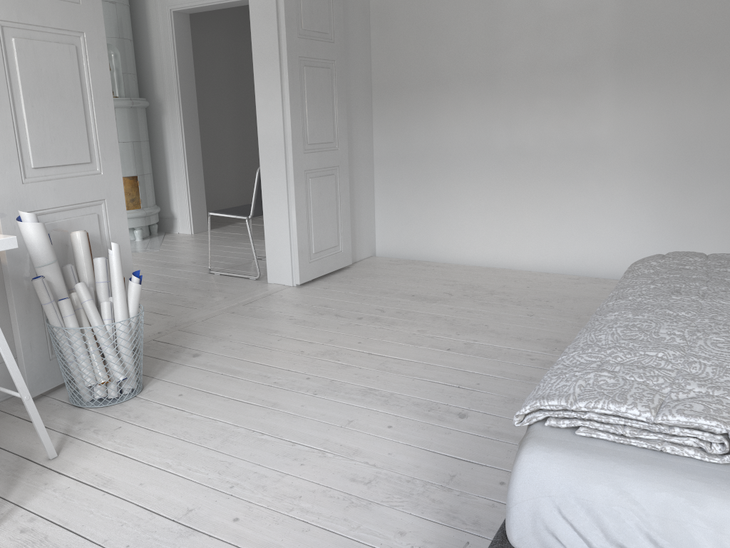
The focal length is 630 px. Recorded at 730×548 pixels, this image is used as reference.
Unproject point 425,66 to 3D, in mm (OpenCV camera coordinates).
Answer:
(445, -1517, 4665)

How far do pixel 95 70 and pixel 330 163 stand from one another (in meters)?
1.89

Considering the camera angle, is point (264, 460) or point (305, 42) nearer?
point (264, 460)

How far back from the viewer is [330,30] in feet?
14.1

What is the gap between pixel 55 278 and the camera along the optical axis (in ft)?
8.14

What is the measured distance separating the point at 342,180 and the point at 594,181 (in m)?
1.74

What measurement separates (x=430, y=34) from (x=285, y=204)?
1.68 meters

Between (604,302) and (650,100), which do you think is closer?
(604,302)

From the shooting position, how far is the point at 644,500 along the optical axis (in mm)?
1014

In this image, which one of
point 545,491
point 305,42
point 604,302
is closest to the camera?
point 545,491

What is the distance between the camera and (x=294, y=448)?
2174mm

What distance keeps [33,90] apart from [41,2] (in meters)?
0.35

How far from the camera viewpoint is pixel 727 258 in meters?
2.16

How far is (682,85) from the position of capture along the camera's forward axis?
12.6ft

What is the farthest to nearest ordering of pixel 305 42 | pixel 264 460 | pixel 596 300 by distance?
pixel 305 42
pixel 596 300
pixel 264 460

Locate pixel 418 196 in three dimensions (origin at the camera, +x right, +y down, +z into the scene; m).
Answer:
(0.42, -0.59, 4.92)

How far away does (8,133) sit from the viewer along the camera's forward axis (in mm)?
2411

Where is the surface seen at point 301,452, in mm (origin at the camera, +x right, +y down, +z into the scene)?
(-215, 612, 2150)

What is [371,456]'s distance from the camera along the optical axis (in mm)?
2115

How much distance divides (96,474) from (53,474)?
0.15 m

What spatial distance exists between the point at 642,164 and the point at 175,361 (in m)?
3.09

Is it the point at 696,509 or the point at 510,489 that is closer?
the point at 696,509

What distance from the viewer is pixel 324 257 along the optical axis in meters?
4.48
